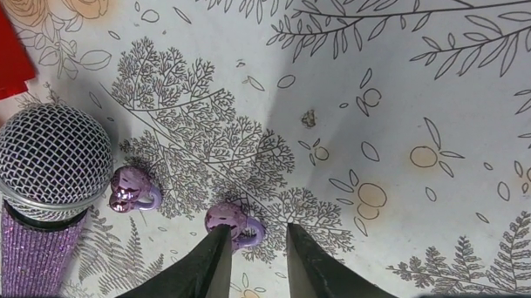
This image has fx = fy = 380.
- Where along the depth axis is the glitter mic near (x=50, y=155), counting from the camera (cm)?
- 15.3 centimeters.
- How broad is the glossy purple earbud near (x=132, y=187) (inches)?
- 0.9 inches.
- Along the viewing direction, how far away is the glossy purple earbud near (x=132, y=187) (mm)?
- 182 millimeters.
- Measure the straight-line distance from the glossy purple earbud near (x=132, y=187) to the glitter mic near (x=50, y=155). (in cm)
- 4.0 centimeters.
